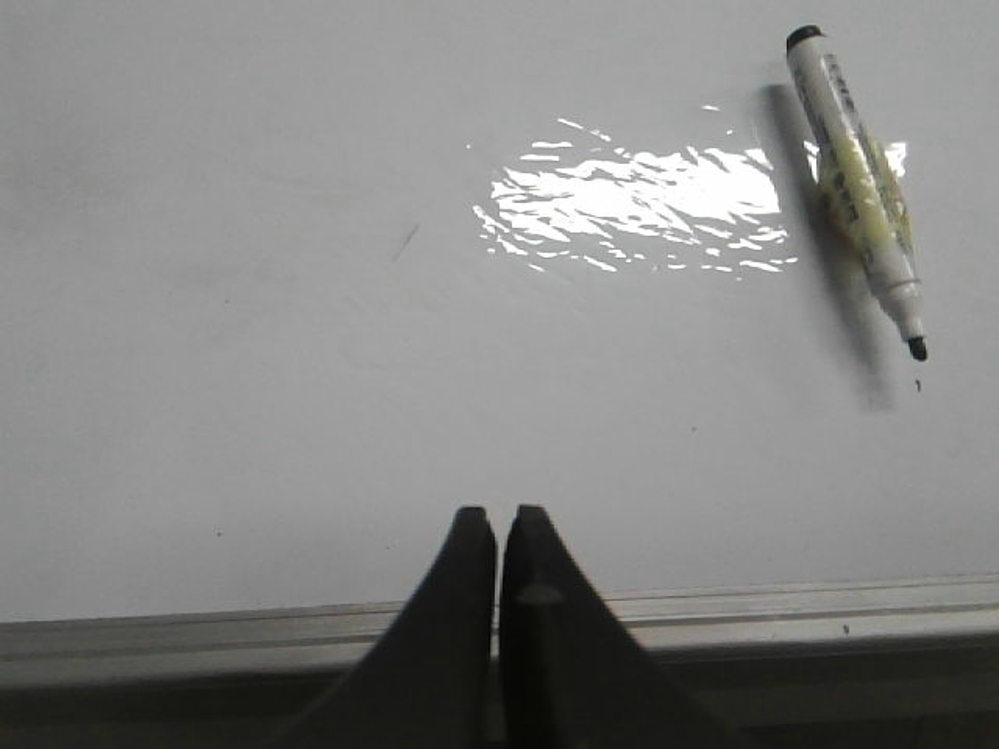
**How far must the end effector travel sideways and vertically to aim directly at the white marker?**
right: 126 millimetres, up: 29 millimetres

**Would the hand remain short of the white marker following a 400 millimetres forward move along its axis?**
no

